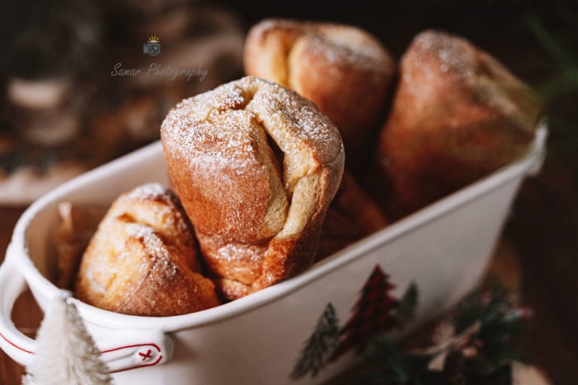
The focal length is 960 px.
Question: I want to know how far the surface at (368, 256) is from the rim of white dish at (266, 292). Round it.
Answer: about 6 centimetres

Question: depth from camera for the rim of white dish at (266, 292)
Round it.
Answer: about 38 centimetres

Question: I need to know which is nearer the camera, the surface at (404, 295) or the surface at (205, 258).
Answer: the surface at (205, 258)

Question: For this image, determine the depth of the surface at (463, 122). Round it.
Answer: about 47 centimetres

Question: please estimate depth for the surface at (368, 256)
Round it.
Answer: about 42 centimetres

